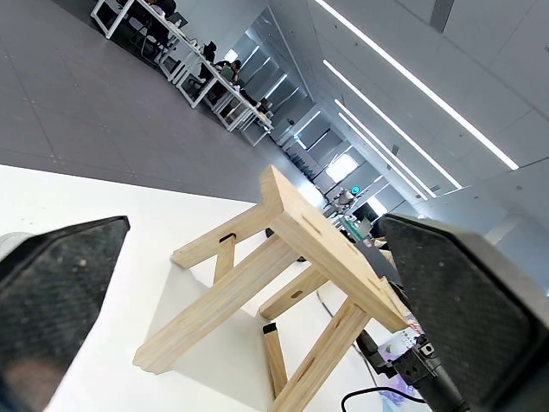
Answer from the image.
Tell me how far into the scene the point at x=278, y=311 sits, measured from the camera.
46.5 cm
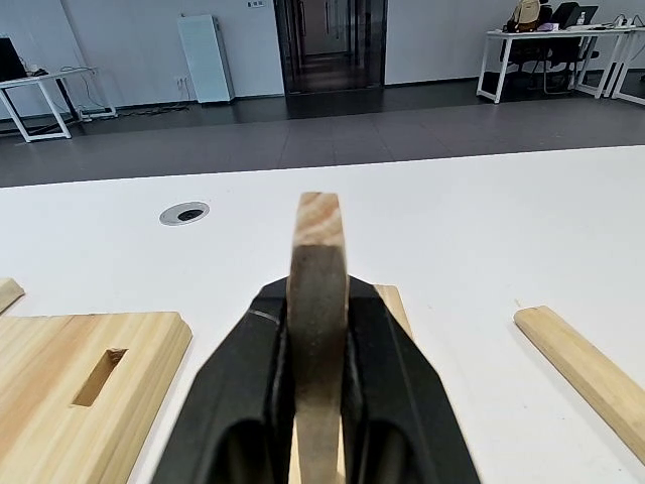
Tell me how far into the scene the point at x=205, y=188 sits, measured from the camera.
43.3 cm
